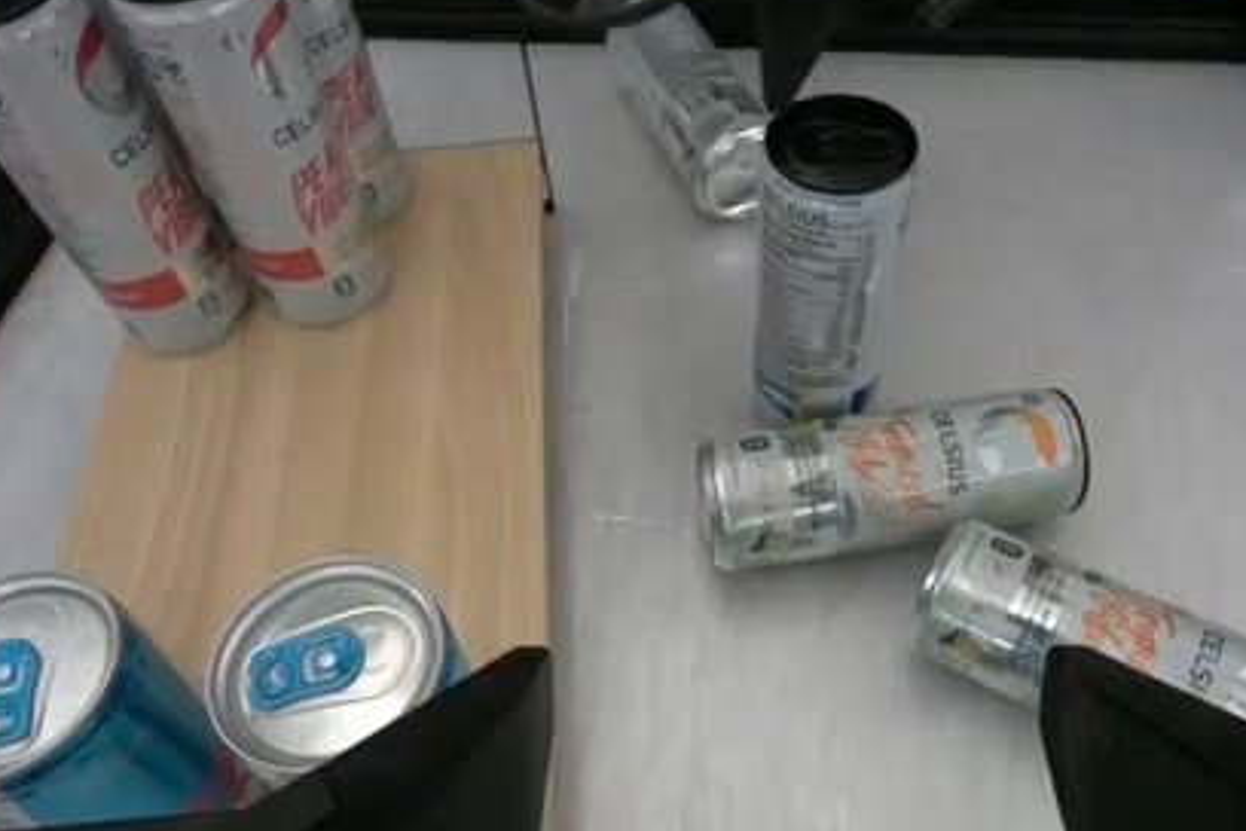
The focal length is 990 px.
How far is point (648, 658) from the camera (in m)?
0.407
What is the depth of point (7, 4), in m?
0.323
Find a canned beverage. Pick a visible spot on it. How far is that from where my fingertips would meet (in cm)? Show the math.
Where the fingertips would meet: at (790, 687), depth ≈ 11.0 cm
Canned beverage: at (1, 29), depth ≈ 31.7 cm
Ahead = object depth − fingertip depth = 31.7 − 11.0 = 20.7 cm
Right of the fingertips ≈ -23.6 cm
Down from the fingertips ≈ -17.6 cm
Distance = √(ahead² + right² + down²) = √(20.7² + (-23.6)² + (-17.6)²) = 36.0 cm
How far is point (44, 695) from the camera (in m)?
0.212
